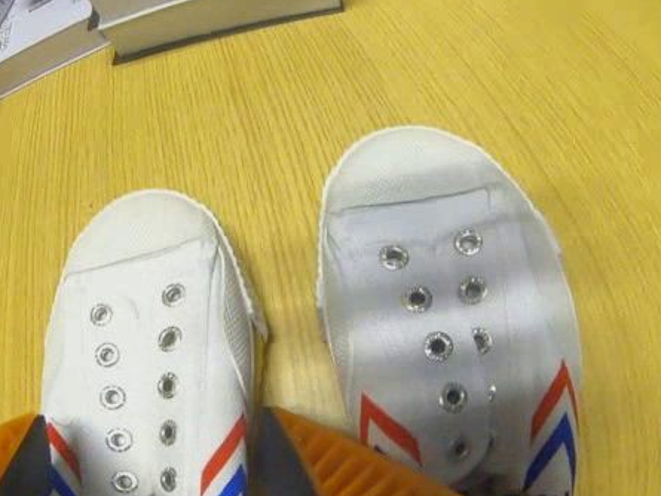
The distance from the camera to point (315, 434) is 132 mm.
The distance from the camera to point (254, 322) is 179 mm.
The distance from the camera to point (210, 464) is 130 mm.
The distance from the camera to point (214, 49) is 278 mm.
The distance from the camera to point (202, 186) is 239 mm.
